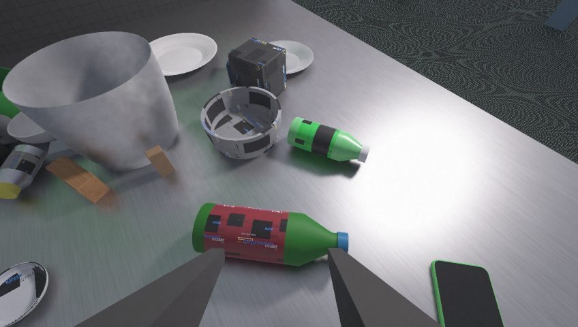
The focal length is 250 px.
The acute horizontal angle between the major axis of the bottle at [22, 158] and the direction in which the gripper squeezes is 83°.
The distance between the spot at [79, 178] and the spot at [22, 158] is 0.131 meters.
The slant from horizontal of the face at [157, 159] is 90°.
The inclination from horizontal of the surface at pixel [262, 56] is 0°.
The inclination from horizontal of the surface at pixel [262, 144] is 84°.
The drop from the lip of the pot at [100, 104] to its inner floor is 0.155 meters.
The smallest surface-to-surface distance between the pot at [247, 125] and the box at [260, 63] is 0.013 meters.
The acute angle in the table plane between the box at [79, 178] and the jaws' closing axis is 30°.
